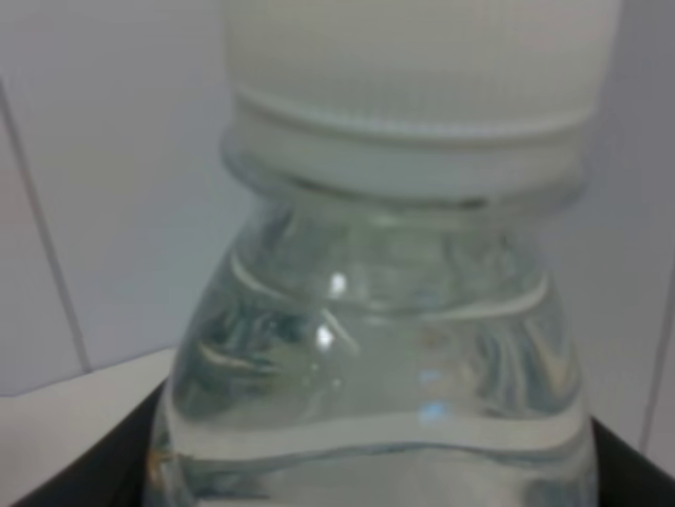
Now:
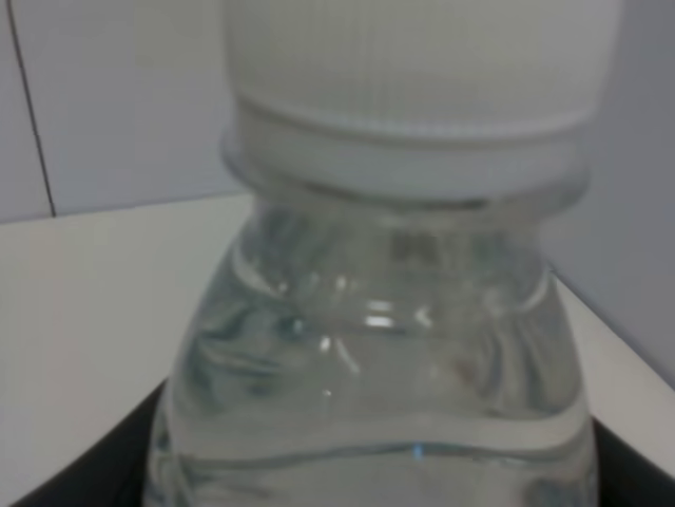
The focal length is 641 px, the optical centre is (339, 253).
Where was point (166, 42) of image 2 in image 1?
[173, 235]
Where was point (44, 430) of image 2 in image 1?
out of view
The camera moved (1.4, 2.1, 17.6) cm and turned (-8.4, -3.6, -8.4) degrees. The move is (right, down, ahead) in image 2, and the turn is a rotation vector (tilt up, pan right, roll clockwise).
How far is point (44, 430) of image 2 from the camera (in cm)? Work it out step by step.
In image 1: out of view, so can't triangulate
Depth ≈ 37.6 cm
